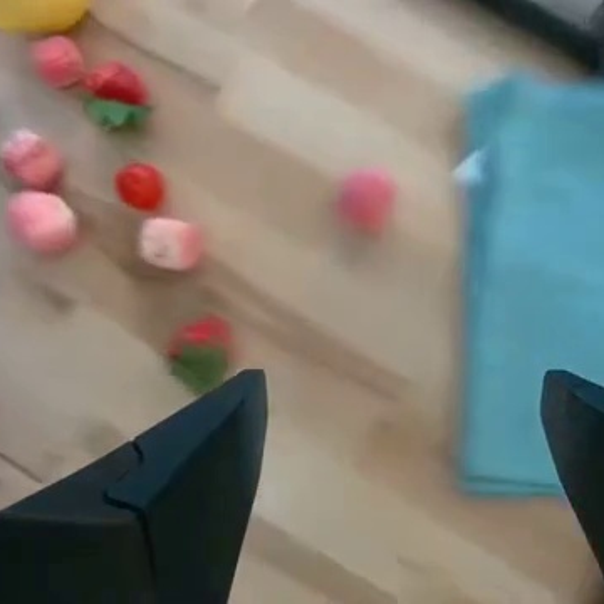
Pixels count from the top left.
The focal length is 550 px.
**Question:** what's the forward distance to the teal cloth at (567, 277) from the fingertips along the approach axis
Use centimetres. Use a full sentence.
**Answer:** Along where the gripper points, the separation between its tips and the teal cloth at (567, 277) is 19.2 centimetres.

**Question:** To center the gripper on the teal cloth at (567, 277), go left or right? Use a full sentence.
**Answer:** The teal cloth at (567, 277) is positioned to the gripper's right.

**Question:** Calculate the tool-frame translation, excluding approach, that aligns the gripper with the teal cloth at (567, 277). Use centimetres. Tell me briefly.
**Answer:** Go 9.9 centimetres to the right and 4.0 centimetres down.

